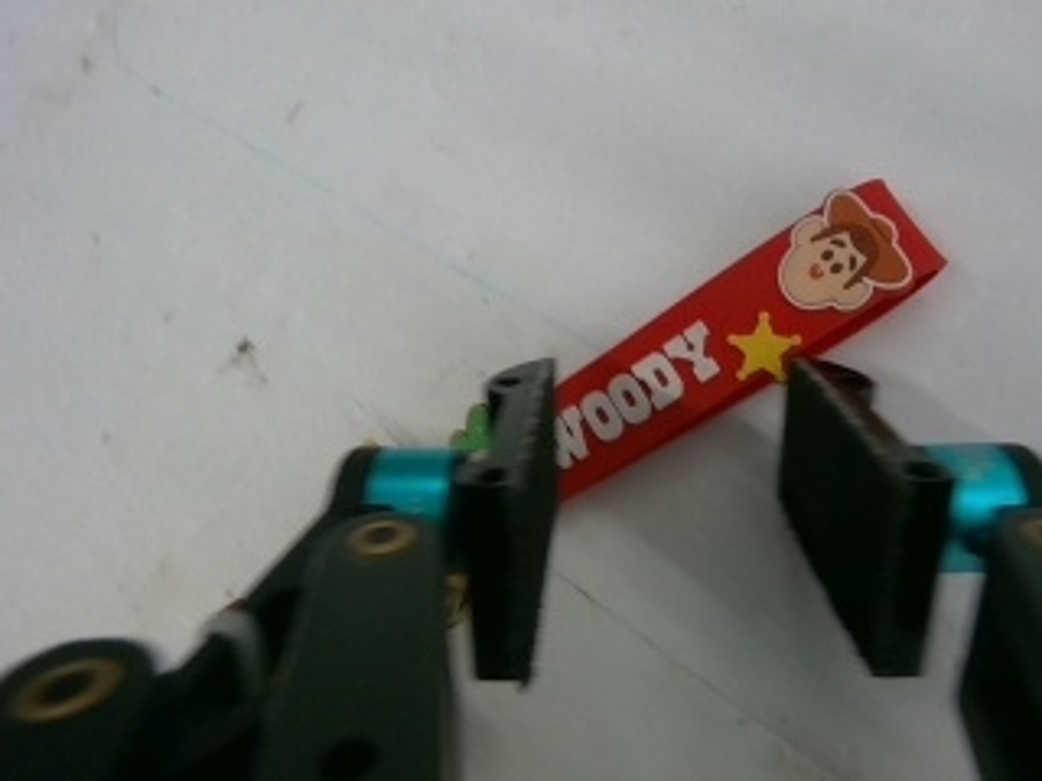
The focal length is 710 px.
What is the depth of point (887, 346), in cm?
10.8
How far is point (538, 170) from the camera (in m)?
0.136
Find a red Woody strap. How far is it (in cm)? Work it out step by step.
Pixel: (844, 265)
Edges: (693, 294), (757, 384)
Size in pixels = √((757 − 693)² + (384 − 294)²) = 110 px
True size ≈ 1.8 cm
Distance = focal length × true size ÷ size in pixels = 710 × 1.8 ÷ 110 = 11.6 cm
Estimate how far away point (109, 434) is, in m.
0.163
